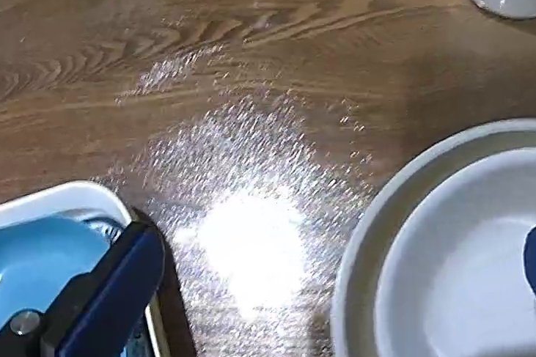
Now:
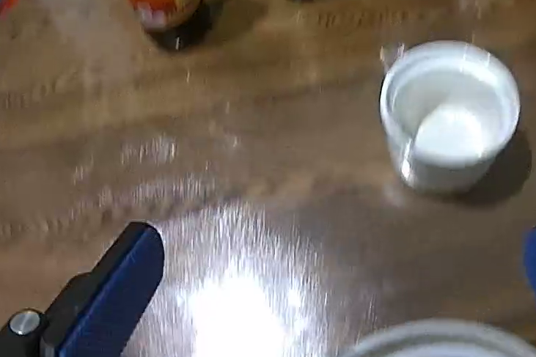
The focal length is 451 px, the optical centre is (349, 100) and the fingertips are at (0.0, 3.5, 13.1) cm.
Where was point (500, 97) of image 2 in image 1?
out of view
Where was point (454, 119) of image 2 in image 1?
out of view
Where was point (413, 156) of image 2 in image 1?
out of view
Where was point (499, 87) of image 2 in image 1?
out of view
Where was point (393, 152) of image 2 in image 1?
out of view
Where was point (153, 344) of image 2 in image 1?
[170, 184]
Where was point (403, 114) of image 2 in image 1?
out of view
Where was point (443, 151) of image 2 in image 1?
out of view
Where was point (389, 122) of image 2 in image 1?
out of view
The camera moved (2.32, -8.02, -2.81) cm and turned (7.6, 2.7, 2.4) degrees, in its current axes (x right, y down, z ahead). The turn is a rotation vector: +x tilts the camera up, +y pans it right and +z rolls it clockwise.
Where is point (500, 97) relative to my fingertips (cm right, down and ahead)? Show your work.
Match in image 1: out of view, so can't triangulate
Estimated depth ≈ 27.6 cm
Right of the camera ≈ 9.6 cm
Down from the camera ≈ -0.2 cm
From the fingertips = (right, down, depth) - fingertips = (9.6, -0.2, 27.6) - (0.0, 3.5, 13.1) = (9.6, -3.7, 14.5) cm
Between the fingers? no
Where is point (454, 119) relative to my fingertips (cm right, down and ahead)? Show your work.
Match in image 1: out of view, so can't triangulate
Estimated depth ≈ 32.0 cm
Right of the camera ≈ 7.6 cm
Down from the camera ≈ 1.4 cm
From the fingertips = (right, down, depth) - fingertips = (7.6, 1.4, 32.0) - (0.0, 3.5, 13.1) = (7.6, -2.1, 18.9) cm
Between the fingers? no
